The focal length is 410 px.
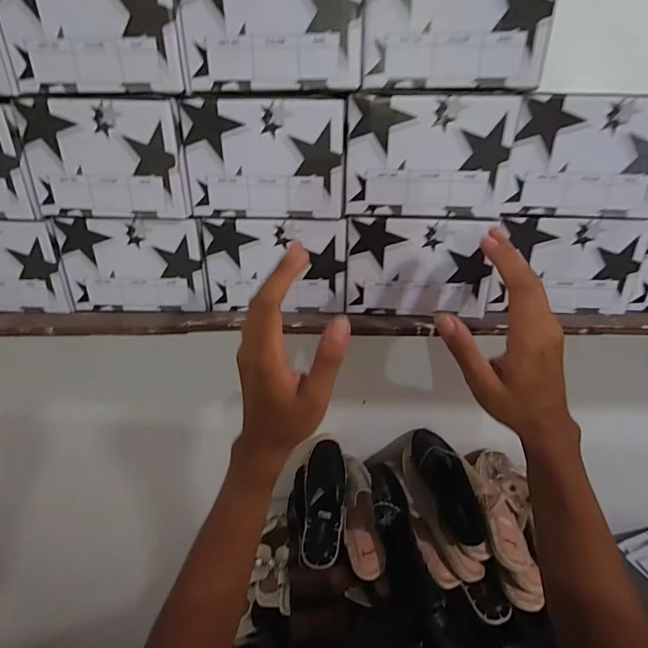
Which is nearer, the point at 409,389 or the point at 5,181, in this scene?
the point at 5,181

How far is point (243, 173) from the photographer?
0.383 metres

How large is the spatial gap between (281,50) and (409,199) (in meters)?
0.165

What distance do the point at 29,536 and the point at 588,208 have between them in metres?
1.502

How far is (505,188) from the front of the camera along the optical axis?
1.270ft

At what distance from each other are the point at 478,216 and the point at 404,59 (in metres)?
0.149

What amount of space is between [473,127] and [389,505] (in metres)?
0.628

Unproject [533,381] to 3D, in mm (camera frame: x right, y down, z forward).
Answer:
(156, 43, 306)

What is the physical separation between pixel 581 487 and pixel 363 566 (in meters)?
0.511

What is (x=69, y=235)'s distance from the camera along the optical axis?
422mm

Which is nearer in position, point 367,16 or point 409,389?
point 367,16

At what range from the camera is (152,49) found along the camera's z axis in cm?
33.6

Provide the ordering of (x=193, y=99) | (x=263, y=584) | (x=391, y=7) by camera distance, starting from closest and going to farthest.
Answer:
(x=391, y=7) → (x=193, y=99) → (x=263, y=584)

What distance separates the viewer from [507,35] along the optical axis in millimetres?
327

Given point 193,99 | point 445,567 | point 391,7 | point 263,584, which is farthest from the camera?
point 263,584

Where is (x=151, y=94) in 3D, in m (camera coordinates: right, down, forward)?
(-0.148, -0.197, 0.352)

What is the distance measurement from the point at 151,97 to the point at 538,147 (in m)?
0.345

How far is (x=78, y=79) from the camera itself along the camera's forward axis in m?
0.348

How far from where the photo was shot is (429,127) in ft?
1.174

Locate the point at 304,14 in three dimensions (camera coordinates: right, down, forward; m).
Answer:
(-0.015, -0.245, 0.325)

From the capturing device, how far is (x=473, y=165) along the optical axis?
36.8 cm

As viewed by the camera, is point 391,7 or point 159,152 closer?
point 391,7

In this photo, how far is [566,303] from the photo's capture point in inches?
17.12
